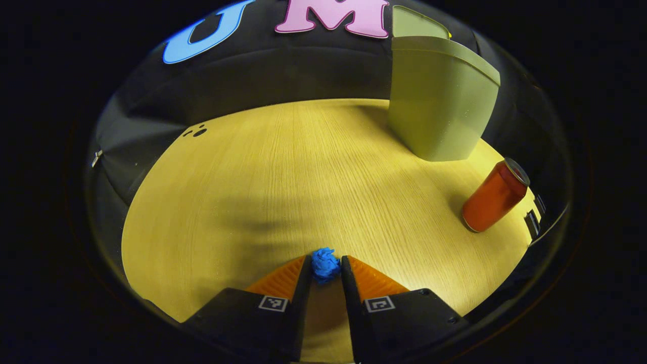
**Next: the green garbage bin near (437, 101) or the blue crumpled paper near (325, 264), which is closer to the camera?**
the blue crumpled paper

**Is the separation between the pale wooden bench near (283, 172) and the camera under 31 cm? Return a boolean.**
true

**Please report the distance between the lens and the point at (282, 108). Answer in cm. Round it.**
45 cm

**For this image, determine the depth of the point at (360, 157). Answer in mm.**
263 mm

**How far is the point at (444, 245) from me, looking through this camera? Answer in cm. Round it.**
15 cm

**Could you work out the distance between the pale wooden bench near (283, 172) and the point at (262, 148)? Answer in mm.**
92 mm

